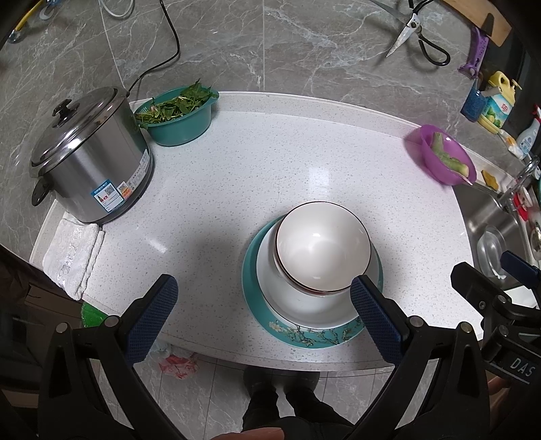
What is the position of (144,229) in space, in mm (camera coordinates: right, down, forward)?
(-273, 18, 413)

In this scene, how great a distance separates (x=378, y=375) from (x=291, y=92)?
171.3 cm

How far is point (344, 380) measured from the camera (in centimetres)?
104.1

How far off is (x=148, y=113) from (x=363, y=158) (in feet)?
2.184

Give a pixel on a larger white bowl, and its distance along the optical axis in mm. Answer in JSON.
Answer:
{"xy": [298, 301], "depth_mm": 309}

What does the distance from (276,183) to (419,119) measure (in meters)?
0.586

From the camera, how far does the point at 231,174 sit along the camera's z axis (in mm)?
492

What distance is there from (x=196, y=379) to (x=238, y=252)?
4.168ft

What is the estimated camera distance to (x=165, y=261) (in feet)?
1.242

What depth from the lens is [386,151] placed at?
1.837 feet

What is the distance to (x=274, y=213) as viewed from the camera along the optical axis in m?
0.436

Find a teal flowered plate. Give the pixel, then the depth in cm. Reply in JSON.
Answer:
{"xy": [304, 334], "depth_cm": 30.8}

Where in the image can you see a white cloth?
(72, 250)

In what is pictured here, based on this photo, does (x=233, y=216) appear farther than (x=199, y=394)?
No

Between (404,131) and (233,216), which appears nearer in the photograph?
(233,216)

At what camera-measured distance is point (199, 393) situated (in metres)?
1.011

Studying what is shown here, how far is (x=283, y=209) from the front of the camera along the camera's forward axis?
1.443 feet

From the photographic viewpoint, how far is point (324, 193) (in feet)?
1.523

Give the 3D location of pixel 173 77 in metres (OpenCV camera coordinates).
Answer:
(-0.333, -0.517, 0.568)

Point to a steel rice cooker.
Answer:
[88, 159]
